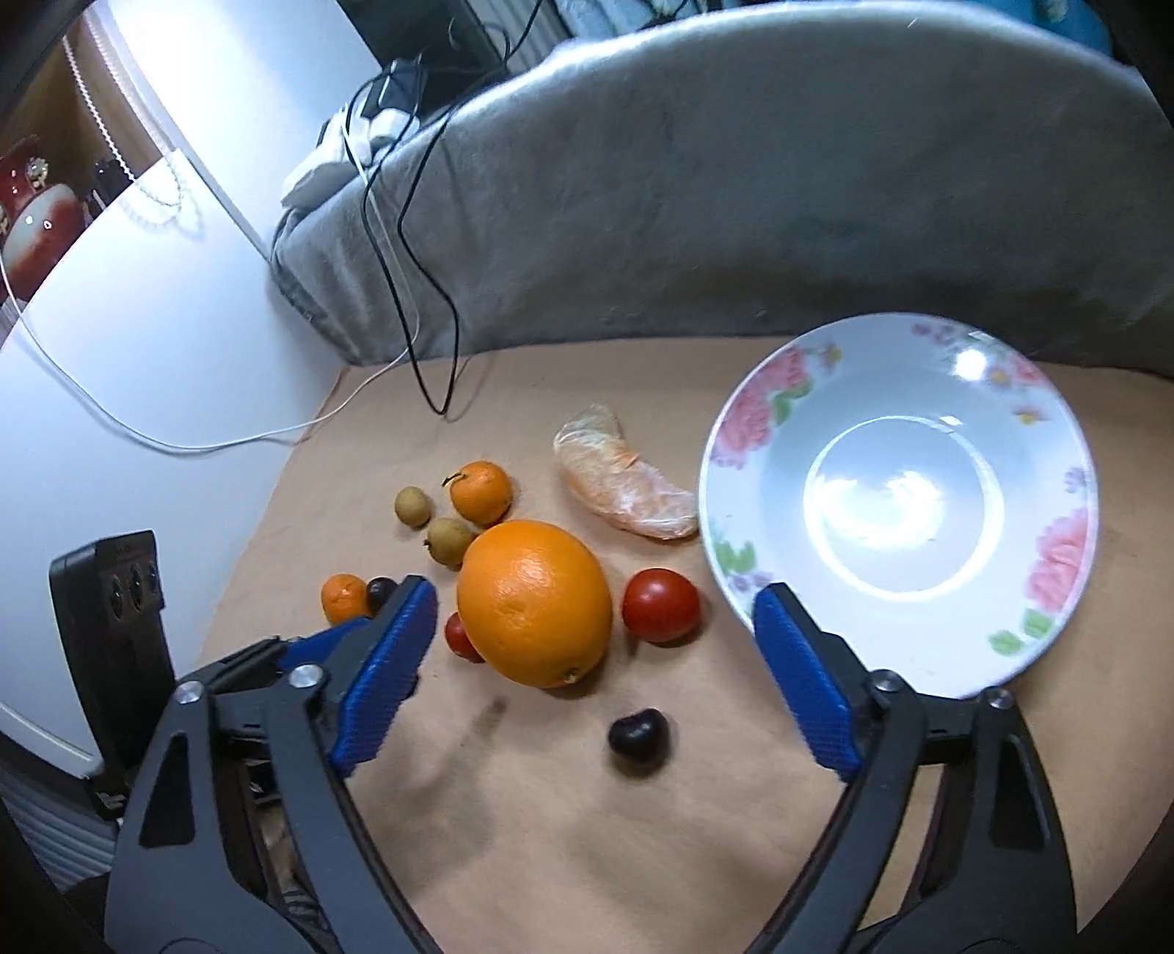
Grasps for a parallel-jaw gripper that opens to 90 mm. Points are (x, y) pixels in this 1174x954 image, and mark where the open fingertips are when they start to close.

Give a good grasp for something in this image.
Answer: [[561, 520], [561, 709]]

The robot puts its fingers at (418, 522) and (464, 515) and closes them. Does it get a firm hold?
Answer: No

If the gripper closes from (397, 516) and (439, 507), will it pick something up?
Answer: Yes

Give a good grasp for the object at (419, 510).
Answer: [[396, 538], [437, 484]]

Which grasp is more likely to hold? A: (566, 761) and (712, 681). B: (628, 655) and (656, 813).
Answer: A

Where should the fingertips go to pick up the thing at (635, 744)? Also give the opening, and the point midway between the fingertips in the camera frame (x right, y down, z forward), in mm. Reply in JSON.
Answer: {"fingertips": [[624, 693], [663, 784]], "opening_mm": 42, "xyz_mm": [21, 107, 153]}

